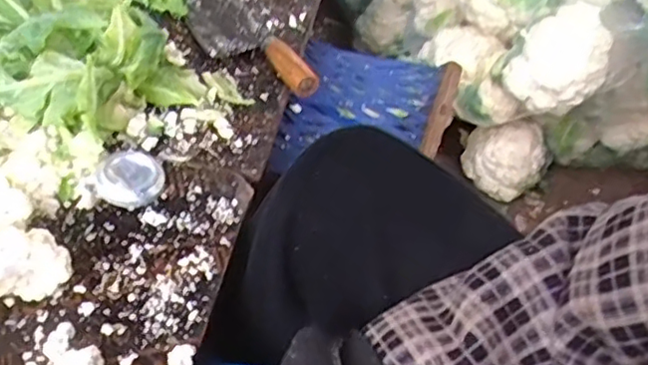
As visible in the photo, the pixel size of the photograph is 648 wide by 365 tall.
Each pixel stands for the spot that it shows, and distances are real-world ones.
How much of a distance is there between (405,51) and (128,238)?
0.87 m

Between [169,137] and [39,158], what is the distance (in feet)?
0.45

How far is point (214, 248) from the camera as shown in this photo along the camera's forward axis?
59.0 centimetres

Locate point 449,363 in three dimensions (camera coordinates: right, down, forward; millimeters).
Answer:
(67, 97, 342)

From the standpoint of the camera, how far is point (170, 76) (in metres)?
0.74

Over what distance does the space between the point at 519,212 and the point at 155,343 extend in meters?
0.81

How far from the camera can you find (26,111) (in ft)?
2.03

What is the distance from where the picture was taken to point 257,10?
0.91m

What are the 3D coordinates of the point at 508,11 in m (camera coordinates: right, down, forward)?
(0.293, -0.271, 1.012)

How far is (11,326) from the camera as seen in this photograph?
1.720ft

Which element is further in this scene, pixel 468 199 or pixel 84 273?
pixel 84 273

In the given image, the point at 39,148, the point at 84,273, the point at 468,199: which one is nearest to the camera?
the point at 468,199

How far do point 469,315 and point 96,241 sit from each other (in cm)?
37.5

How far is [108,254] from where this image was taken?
57.9 cm

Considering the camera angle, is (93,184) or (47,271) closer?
(47,271)

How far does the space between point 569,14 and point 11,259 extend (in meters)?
0.79

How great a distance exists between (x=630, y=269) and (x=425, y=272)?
170 millimetres

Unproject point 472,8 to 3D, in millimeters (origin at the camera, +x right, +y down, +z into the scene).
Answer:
(245, -288, 1054)

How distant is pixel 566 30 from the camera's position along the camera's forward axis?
36.06 inches

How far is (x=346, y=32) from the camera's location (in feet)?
5.40

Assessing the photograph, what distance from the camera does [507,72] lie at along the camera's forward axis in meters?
0.95

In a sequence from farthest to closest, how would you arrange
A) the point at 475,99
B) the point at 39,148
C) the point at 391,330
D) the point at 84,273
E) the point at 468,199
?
the point at 475,99 → the point at 39,148 → the point at 84,273 → the point at 468,199 → the point at 391,330

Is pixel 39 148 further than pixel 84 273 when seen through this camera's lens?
Yes
